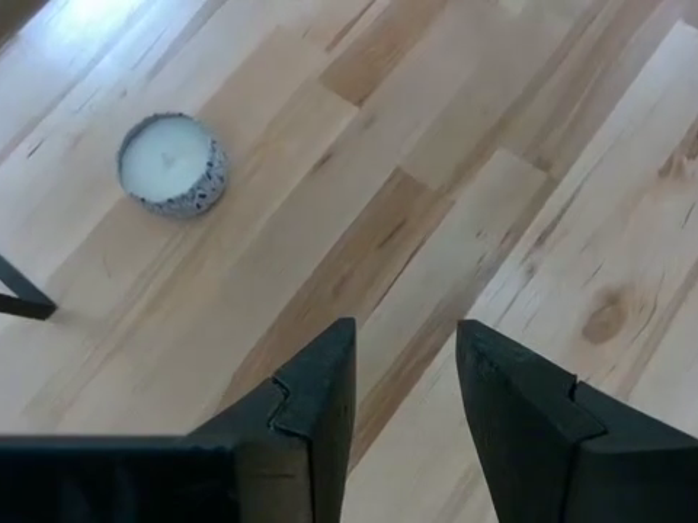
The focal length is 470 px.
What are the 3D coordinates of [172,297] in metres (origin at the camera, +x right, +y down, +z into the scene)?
(-0.109, 0.022, 0.294)

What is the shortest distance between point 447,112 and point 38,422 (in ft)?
1.04

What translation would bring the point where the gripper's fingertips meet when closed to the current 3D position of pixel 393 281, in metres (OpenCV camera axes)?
(0.013, -0.008, 0.173)

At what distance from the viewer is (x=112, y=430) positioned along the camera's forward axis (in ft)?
0.91

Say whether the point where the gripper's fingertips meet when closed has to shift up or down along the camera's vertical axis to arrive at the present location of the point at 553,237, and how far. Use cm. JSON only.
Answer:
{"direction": "up", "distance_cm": 3.4}

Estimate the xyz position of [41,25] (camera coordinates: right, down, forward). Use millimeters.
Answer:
(-229, -176, 355)

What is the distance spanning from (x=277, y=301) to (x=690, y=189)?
0.26m

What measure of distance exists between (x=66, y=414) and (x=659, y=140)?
0.40 m

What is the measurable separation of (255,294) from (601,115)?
245mm

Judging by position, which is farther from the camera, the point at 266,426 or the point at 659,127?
the point at 659,127

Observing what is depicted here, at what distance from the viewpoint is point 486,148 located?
0.973 ft

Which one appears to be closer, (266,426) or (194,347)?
(266,426)

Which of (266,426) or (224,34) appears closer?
(266,426)

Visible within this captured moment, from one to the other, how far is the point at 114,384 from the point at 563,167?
0.30 m

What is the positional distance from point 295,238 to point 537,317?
0.15m

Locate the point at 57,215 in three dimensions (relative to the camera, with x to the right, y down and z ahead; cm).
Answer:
(-19.3, -3.0, 31.5)

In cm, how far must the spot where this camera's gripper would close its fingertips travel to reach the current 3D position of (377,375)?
16.7

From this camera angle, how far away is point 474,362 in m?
0.09

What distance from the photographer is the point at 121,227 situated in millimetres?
309

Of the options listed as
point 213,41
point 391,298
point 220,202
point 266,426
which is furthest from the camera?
point 213,41

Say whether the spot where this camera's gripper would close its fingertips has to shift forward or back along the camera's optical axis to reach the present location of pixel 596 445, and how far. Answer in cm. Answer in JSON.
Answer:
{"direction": "back", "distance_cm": 5.5}

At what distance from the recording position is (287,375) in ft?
0.25

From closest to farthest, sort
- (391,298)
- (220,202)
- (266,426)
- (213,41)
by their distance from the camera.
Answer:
(266,426) < (391,298) < (220,202) < (213,41)

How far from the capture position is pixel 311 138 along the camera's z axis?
31.0 cm

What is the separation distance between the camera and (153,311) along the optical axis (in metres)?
0.29

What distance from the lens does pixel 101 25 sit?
35.0cm

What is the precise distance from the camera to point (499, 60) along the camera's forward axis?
31.1 centimetres
